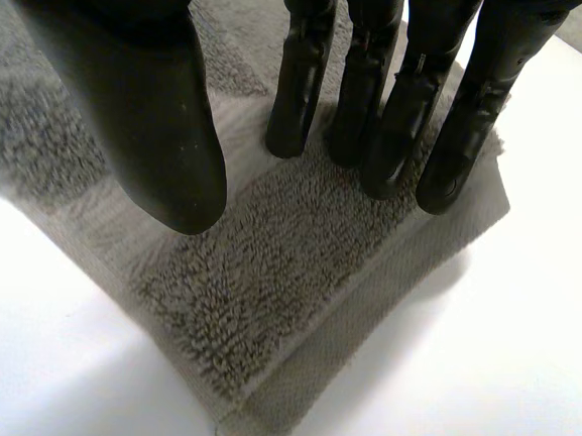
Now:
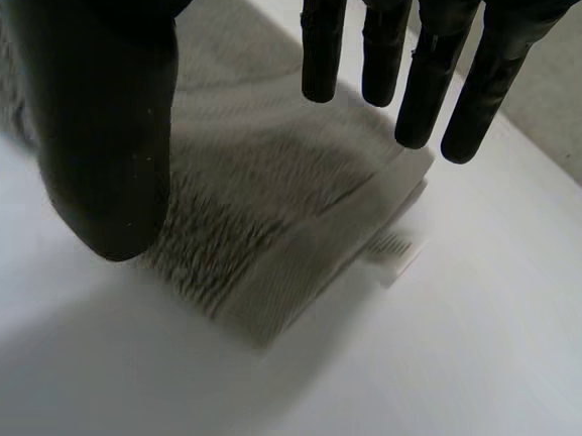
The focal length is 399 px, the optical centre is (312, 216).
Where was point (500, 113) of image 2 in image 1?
[581, 54]
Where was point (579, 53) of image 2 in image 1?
out of view
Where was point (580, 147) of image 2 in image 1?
out of view
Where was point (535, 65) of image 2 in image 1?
out of view
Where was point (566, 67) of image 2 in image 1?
out of view
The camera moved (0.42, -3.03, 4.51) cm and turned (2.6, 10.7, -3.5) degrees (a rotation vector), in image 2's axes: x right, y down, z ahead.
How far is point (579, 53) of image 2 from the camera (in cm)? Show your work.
Match in image 1: out of view, so can't triangulate
Depth ~ 51.4 cm
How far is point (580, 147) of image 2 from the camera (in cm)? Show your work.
Match in image 1: out of view, so can't triangulate
Depth ~ 54.4 cm
